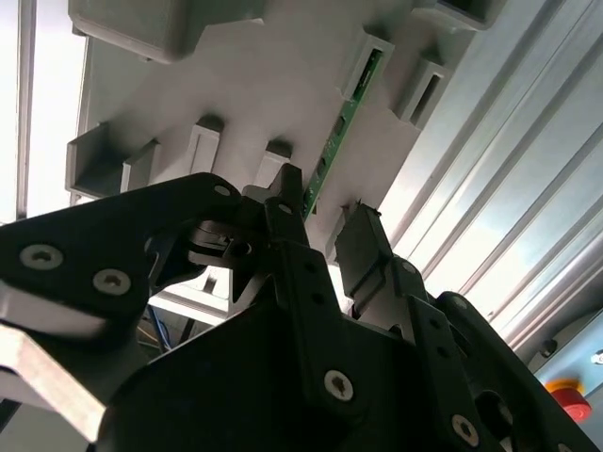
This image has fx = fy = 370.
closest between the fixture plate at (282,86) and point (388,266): point (388,266)
